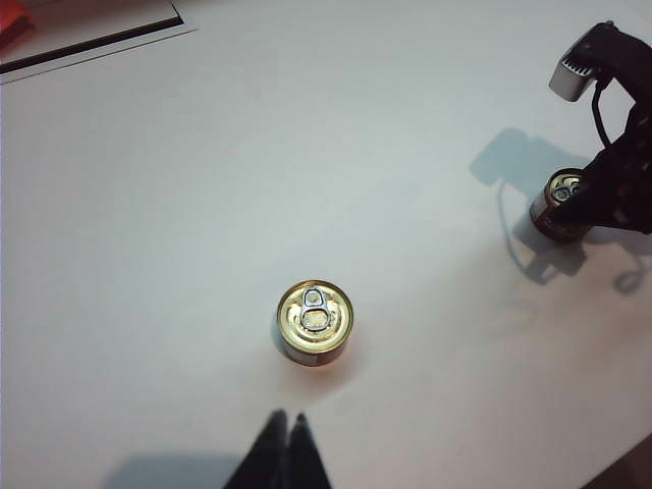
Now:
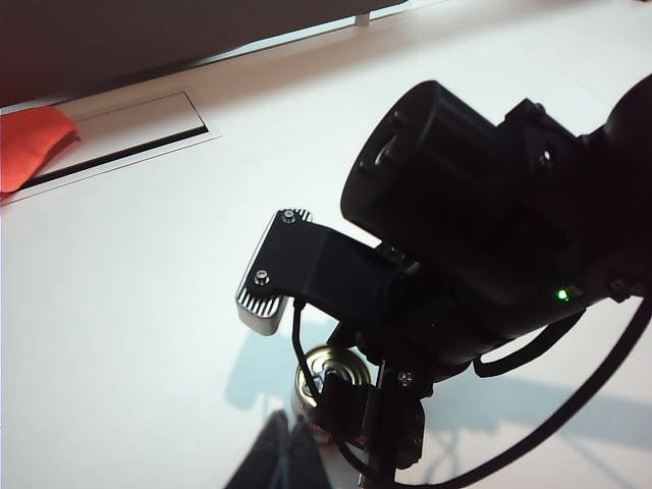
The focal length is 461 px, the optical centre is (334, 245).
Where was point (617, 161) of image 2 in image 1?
moved
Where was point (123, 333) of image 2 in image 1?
[84, 246]
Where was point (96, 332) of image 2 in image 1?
[53, 244]
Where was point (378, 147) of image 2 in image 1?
moved
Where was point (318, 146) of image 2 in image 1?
[308, 45]
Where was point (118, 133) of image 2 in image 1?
[76, 23]
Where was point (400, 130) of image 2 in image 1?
moved
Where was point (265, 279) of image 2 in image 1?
moved
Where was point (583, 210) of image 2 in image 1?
moved
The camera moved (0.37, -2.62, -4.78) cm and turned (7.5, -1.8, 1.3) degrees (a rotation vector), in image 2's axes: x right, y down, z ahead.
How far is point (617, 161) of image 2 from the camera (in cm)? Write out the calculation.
Match in image 1: it moved, so can't triangulate
Depth ≈ 16.5 cm
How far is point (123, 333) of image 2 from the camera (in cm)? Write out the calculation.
Match in image 1: (84, 246)
Lens distortion: small
Corrected for the turn = (84, 246) rotated by (-7.5, 1.8, -1.3) degrees = (101, 312)
Parallax in x = 101 − 123 = -22 px
Pixels from centre = 101 − 334 = -233 px
Depth = (focal length × move right − pixels from centre × move ahead) / parallax = (461 × 0.37 − (-233) × (-4.78)) / (-22) = (170.57 − 1113.74) / (-22) = -943.17 / (-22) = 42.9 cm
